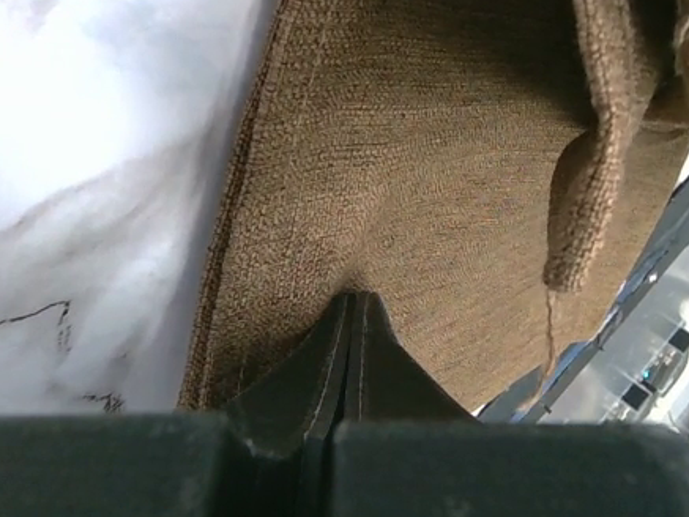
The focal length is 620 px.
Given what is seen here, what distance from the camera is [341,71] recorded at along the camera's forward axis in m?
0.101

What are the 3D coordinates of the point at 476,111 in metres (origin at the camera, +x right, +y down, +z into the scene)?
(0.030, -0.033, 0.135)

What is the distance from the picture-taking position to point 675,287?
1.903ft

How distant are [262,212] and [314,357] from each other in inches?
1.02

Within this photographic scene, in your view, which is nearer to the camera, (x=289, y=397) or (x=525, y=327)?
(x=289, y=397)

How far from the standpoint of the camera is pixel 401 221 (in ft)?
0.458

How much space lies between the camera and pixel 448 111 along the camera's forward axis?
128 mm

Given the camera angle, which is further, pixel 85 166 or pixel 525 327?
pixel 525 327

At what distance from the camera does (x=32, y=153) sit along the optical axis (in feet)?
0.254

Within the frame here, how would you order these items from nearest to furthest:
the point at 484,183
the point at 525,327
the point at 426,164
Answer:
the point at 426,164
the point at 484,183
the point at 525,327

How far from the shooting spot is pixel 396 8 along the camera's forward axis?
102mm

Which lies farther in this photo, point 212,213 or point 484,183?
point 484,183

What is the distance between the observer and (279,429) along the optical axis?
71 mm

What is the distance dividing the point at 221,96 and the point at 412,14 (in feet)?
0.124

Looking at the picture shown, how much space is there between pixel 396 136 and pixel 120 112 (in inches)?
2.17

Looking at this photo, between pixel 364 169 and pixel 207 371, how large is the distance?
0.048 meters

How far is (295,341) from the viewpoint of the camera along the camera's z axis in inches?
5.10

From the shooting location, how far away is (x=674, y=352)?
835 mm

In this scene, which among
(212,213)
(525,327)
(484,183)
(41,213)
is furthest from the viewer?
(525,327)

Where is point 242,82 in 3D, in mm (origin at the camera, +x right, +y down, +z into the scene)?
(-15, -26, 93)

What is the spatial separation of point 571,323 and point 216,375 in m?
0.214

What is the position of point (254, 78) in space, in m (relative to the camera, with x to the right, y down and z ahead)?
(-0.014, -0.028, 0.094)

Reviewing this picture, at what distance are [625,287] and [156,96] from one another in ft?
1.283
